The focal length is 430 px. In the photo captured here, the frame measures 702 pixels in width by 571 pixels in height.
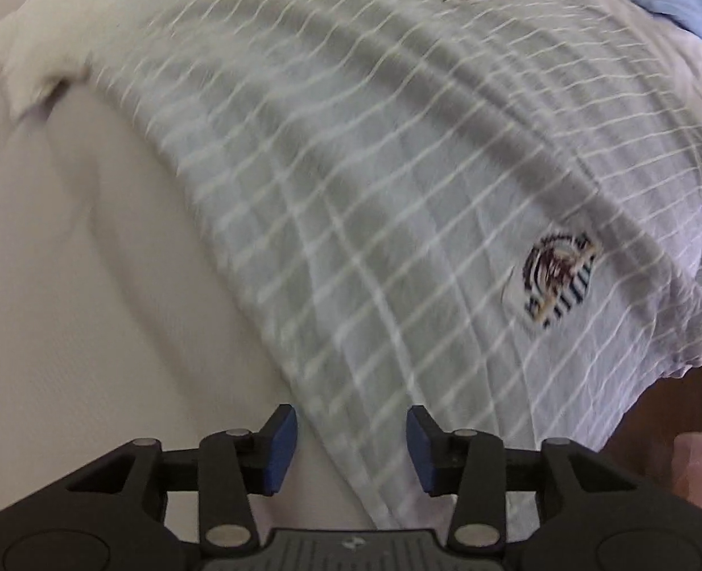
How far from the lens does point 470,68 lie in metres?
0.24

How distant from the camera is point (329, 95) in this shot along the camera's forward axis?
223mm

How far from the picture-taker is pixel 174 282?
0.20 m

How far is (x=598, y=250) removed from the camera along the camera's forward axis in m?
0.22

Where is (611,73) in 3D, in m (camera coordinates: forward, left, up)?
(0.264, -0.210, 0.178)

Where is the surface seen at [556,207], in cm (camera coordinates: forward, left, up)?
(21.9, -11.7, 4.6)

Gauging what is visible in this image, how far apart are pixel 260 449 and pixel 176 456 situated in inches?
0.86

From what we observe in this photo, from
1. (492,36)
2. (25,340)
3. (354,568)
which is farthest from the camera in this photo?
(492,36)

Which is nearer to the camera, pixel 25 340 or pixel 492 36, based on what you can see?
pixel 25 340

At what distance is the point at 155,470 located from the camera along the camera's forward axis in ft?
0.26

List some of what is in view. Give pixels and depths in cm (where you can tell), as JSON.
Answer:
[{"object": "striped emblem", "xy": [558, 275]}, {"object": "striped shirt", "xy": [362, 221], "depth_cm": 19.4}, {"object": "white sleeve", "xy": [25, 62]}]

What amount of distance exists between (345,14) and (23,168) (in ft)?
0.81

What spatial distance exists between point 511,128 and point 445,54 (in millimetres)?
74

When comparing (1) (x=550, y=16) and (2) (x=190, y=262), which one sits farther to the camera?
(1) (x=550, y=16)

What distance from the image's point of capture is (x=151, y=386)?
185 mm

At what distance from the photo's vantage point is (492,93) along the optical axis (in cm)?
23.4

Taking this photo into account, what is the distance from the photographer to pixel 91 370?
0.18 meters

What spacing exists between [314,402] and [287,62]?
19.7 centimetres
